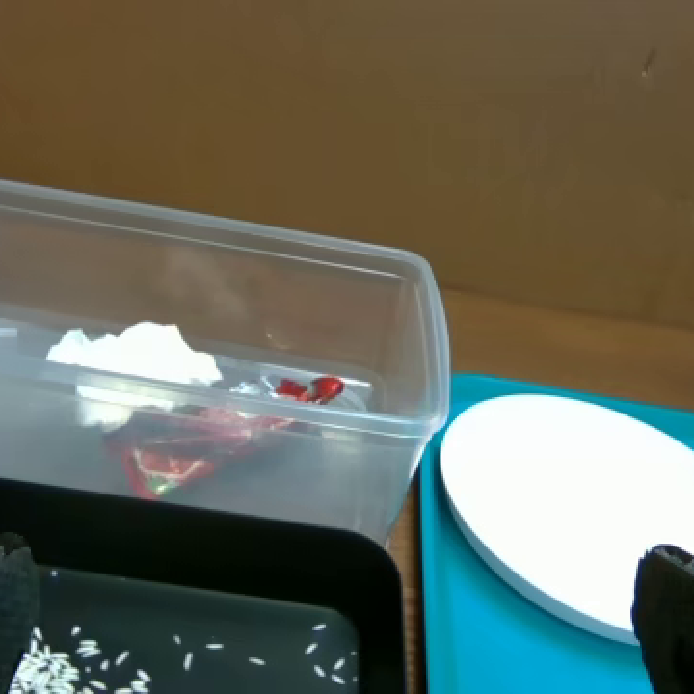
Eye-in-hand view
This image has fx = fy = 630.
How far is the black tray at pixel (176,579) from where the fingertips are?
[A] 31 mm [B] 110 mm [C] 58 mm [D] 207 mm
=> [D] 207 mm
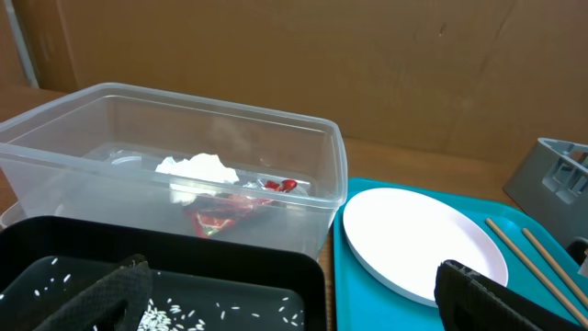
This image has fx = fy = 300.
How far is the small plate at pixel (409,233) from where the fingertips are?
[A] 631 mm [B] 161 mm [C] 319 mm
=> [C] 319 mm
